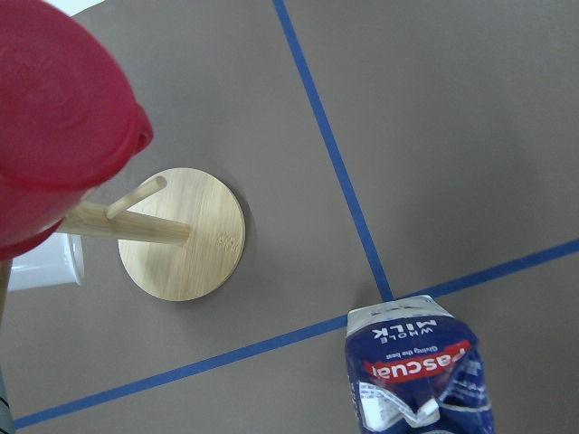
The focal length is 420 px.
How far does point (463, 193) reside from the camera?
37.3 centimetres

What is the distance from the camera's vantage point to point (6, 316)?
1.434 feet

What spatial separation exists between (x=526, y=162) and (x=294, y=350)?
0.870 ft

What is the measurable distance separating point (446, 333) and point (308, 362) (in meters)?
0.188

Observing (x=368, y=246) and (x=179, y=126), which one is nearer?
(x=368, y=246)

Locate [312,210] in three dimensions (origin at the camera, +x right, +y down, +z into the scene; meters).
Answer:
(0.021, -0.009, 0.394)

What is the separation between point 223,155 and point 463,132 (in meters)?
0.224

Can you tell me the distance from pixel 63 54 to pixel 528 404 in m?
0.403

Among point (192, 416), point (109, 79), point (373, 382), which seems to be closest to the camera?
point (109, 79)

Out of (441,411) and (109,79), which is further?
(441,411)

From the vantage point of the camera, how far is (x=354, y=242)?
0.385 m

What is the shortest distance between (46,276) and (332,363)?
242mm

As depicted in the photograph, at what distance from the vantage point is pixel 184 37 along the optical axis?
43.2 centimetres

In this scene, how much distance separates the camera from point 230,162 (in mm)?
412

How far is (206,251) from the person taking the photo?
39.4 centimetres

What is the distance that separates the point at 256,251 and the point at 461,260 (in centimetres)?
18.5

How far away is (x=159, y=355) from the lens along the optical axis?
0.406 metres

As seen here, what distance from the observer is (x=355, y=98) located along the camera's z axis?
397 millimetres

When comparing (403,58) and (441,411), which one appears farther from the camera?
(403,58)

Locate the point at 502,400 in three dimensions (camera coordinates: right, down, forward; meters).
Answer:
(0.179, 0.153, 0.353)

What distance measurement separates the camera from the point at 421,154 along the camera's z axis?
0.382 metres

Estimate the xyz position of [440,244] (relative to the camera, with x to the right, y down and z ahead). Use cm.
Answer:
(13.3, 2.2, 37.3)

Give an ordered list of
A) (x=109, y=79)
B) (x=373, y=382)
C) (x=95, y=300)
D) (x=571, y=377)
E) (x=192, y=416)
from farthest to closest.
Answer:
(x=95, y=300)
(x=192, y=416)
(x=571, y=377)
(x=373, y=382)
(x=109, y=79)
